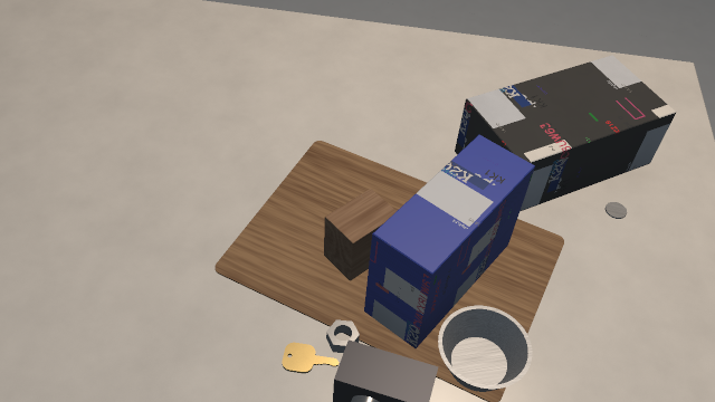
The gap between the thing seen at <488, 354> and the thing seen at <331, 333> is 71 mm.
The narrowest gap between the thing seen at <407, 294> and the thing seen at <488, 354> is 10 mm.
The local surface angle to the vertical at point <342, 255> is 0 degrees.
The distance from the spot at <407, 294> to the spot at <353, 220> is 99 mm.
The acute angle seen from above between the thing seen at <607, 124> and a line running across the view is 26 degrees.
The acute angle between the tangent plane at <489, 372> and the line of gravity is 90 degrees.
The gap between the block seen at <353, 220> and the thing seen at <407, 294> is 22 mm.
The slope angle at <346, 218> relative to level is 0 degrees.
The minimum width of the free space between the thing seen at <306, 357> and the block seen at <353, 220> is 79 mm.
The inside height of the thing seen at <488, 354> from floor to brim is 29 mm.
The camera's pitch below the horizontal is 49 degrees.
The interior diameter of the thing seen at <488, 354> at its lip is 74 mm.
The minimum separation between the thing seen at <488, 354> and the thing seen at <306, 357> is 90 mm.
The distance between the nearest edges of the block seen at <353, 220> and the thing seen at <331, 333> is 53 mm.
